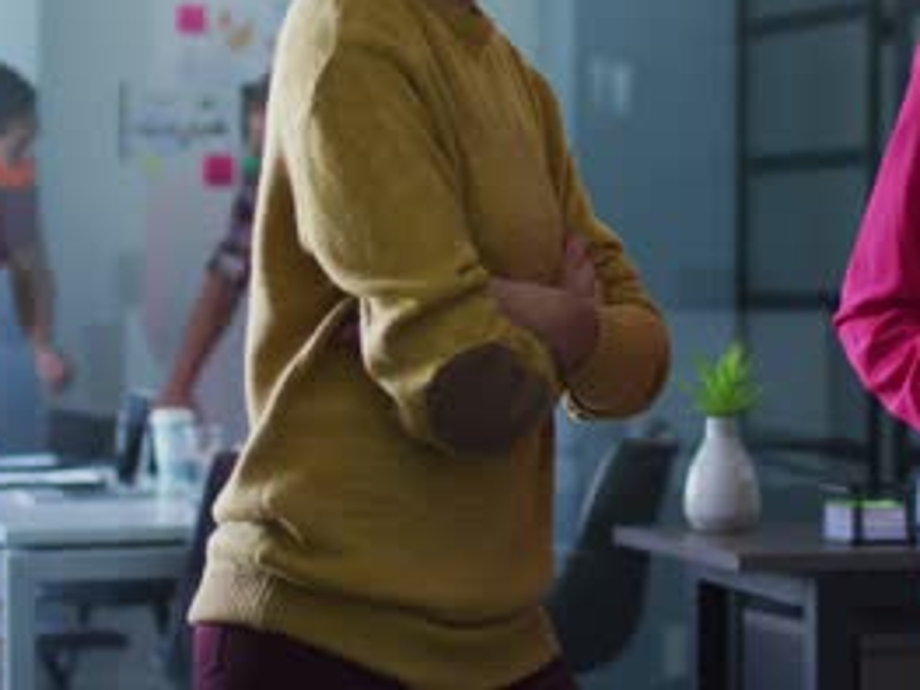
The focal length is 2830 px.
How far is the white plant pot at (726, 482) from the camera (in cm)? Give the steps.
Opposite edges: (722, 416), (722, 534)
True size ≈ 21.3 cm
Size in pixels = 534 - 416 = 118 px
Depth = focal length × true size / size in pixels = 2830 × 21.3 / 118 = 510.8 cm
